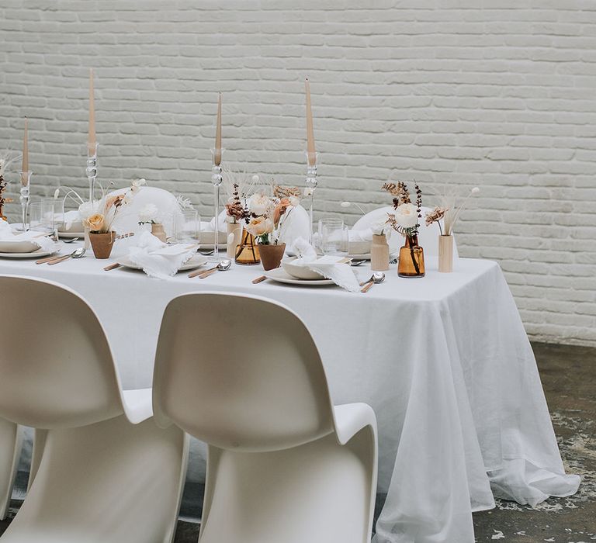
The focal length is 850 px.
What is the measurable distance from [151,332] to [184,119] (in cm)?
314

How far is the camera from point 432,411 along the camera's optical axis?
2.19 meters

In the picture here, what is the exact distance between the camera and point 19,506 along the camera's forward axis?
2684mm

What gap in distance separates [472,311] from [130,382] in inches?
41.1

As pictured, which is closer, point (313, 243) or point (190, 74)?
point (313, 243)

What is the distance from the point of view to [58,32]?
5.59m

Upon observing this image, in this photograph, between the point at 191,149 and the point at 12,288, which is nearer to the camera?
the point at 12,288

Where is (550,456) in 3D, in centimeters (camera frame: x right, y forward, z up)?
(83, 279, -61)

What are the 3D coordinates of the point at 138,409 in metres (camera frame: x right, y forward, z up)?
(-0.41, 2.17, -0.35)

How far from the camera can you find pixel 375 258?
2633 mm

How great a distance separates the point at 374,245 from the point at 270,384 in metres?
0.90

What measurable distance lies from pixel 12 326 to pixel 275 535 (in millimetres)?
833

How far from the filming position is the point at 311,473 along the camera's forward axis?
2.19m

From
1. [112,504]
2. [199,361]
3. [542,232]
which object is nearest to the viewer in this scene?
[199,361]

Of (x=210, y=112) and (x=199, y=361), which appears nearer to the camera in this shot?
(x=199, y=361)

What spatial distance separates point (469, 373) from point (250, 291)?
71 cm

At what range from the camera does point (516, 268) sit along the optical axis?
4.90 metres

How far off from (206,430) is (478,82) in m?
3.43

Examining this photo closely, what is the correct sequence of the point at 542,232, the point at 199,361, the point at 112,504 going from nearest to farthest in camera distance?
the point at 199,361
the point at 112,504
the point at 542,232

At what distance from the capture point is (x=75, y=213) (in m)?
3.42

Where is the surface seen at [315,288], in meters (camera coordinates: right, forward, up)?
(0.05, 2.35, -0.05)

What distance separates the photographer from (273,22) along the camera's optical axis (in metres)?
5.14

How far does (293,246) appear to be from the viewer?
2572 millimetres
